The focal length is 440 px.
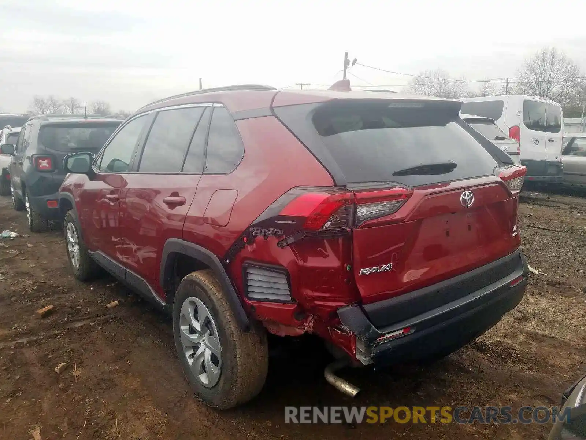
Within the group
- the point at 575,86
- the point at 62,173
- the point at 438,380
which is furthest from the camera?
the point at 575,86

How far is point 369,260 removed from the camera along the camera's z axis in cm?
198

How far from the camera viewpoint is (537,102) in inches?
396

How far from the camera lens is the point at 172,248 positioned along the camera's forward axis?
275 cm

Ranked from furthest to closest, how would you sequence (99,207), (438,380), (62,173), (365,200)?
(62,173), (99,207), (438,380), (365,200)

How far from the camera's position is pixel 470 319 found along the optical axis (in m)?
2.29

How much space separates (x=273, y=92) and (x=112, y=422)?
6.79ft

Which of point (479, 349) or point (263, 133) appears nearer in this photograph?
point (263, 133)

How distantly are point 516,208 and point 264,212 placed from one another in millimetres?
1575

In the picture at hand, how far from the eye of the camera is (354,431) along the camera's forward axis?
2439 mm

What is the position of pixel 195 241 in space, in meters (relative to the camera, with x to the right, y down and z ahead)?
(-0.55, 0.12, 2.52)

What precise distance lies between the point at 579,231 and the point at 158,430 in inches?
261

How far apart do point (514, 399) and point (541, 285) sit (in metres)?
2.22

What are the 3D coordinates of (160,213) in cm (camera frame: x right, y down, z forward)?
(-86, -4, 288)

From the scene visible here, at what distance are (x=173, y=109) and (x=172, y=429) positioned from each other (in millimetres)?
2086

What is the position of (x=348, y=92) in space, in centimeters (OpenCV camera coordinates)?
(32, -73, 253)

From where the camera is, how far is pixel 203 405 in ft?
8.73

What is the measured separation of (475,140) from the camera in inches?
110

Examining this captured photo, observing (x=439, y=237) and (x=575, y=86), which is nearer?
(x=439, y=237)

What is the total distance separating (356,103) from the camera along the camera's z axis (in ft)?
7.48

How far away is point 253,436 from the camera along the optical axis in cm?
240

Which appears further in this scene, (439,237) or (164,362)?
(164,362)

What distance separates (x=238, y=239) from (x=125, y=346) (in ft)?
5.82
